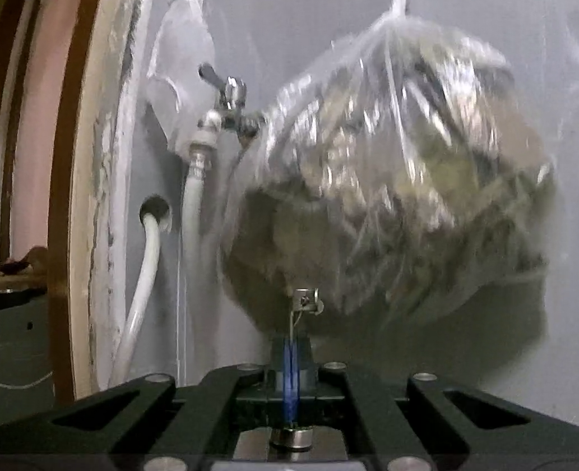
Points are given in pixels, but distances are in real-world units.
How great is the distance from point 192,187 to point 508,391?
0.36 meters

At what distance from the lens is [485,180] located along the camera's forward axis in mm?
228

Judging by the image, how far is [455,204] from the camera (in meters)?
0.23

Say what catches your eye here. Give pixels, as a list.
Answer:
- small metal fitting (305, 301)

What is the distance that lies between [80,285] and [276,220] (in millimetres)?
366

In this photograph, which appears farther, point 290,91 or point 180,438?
point 290,91

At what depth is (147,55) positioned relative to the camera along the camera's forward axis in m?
0.51

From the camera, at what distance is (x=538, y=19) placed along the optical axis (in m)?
0.30

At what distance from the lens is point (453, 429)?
6.4 centimetres

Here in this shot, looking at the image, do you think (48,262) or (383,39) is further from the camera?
(48,262)

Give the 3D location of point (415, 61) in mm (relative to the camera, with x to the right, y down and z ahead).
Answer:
(88, -122, 267)

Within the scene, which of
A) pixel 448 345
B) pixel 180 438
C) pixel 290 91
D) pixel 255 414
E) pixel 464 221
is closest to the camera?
pixel 180 438

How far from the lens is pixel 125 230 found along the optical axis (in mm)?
524

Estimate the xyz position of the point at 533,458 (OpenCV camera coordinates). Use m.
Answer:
(0.038, 0.035, 0.050)

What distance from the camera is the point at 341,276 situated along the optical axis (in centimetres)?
26.5

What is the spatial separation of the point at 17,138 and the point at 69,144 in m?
1.08

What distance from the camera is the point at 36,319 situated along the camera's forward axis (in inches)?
30.96

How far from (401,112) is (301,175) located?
0.08 m
